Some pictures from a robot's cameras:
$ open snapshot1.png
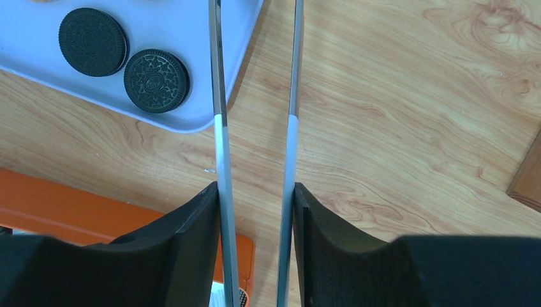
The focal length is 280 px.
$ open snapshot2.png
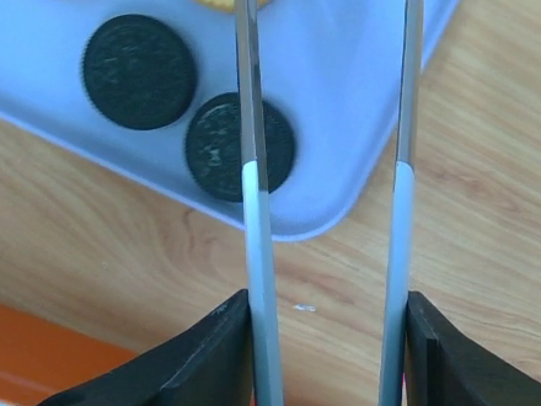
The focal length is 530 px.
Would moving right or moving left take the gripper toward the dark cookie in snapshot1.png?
Left
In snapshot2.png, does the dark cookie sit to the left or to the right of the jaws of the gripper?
Left
